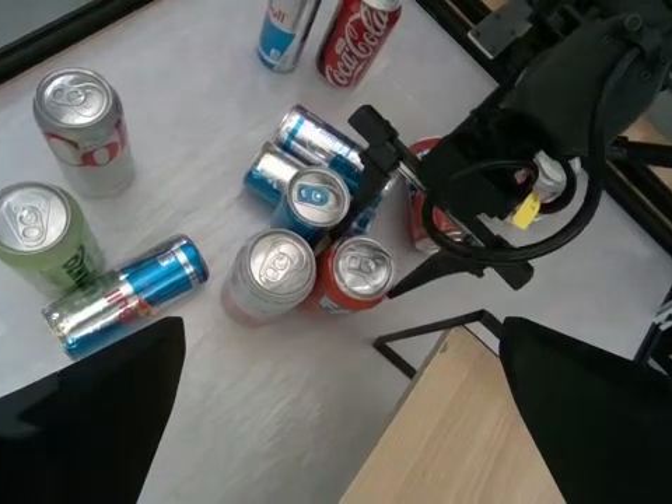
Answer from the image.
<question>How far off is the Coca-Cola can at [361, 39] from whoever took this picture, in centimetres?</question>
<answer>Somewhere near 49.0 centimetres.</answer>
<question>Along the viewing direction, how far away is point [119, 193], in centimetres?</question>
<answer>43.8 centimetres or so.</answer>
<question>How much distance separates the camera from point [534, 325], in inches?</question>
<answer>Close to 4.1 inches.</answer>
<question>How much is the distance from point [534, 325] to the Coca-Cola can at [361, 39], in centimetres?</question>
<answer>It comes to 45.7 centimetres.</answer>
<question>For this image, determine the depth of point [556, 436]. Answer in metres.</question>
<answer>Close to 0.089 metres.</answer>
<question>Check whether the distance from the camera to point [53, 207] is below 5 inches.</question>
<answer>No.</answer>
